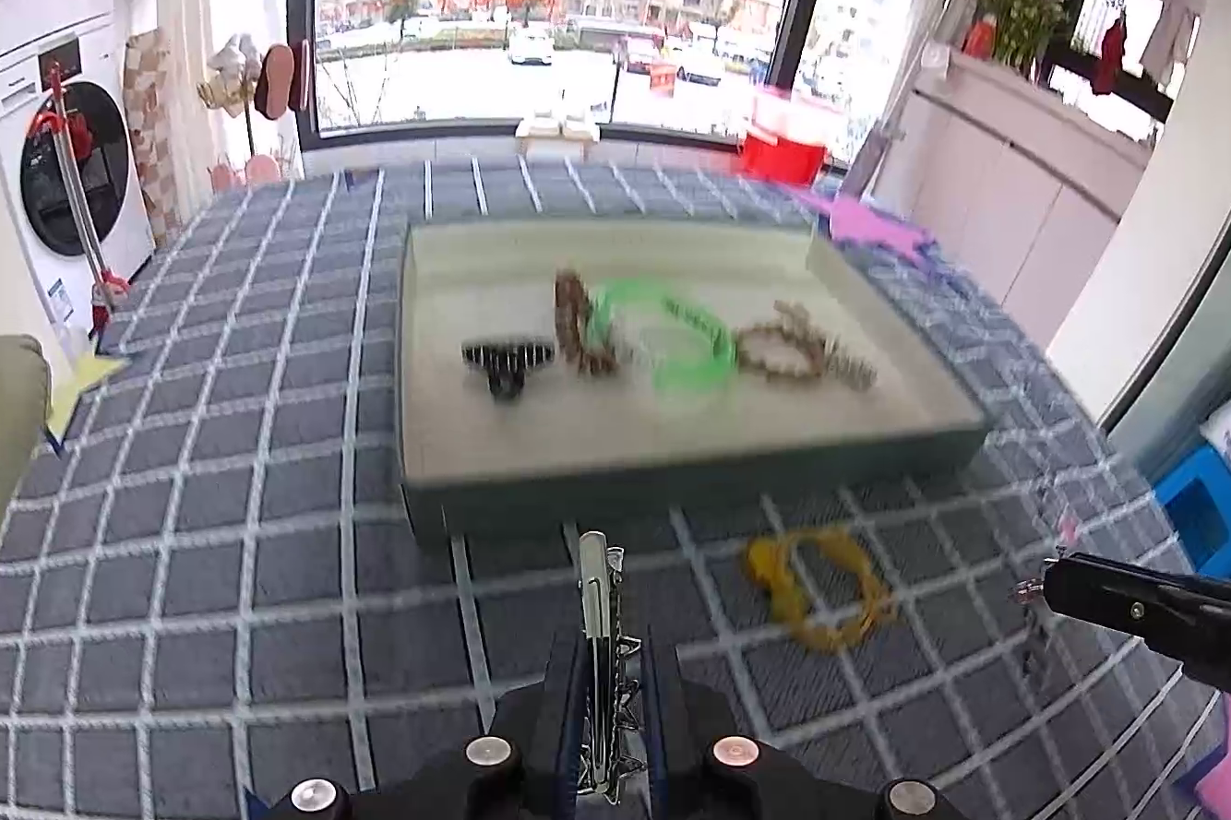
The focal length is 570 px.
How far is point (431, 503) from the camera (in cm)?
18.6
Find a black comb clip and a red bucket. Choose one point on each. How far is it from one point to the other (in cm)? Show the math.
Black comb clip: at (508, 363), depth ≈ 24.8 cm
Red bucket: at (781, 151), depth ≈ 161.6 cm
Difference across the image ≈ 126.1 cm
Depth difference = 161.6 − 24.8 = 136.8 cm
Straight-line distance = √(difference across the image² + depth difference²) = √(126.1² + 136.8²) = 186.1 cm
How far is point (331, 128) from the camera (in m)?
1.563
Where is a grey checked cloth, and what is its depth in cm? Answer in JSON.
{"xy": [241, 566], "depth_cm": 18.4}
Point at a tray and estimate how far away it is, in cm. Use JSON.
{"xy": [684, 474], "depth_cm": 21.1}
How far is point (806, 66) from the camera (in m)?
1.621
